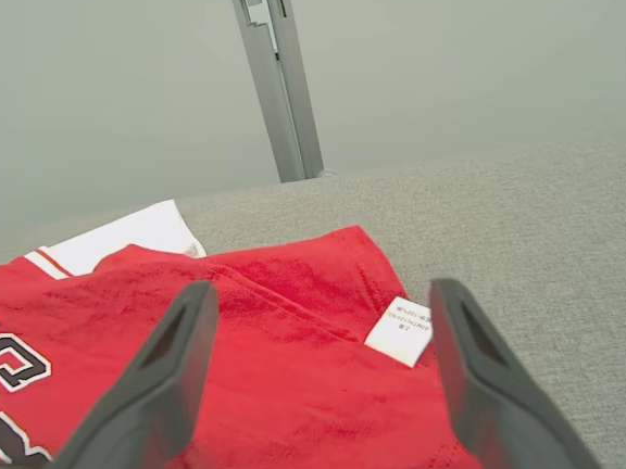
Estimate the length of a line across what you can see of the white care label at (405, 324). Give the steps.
Physical size ≈ 2.9 cm
Edges: (390, 356), (416, 303)
Apparent size = √((416 - 390)² + (356 - 303)²) = 59 px
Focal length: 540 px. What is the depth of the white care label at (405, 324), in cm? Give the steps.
Distance = focal length × physical size / apparent size = 540 × 2.9 / 59 = 26.5 cm
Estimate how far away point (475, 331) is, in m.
0.093
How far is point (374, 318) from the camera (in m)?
0.277
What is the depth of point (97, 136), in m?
0.816
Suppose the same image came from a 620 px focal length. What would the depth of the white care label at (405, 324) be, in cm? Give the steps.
Distance = focal length × physical size / apparent size = 620 × 2.9 / 59 = 30.5 cm
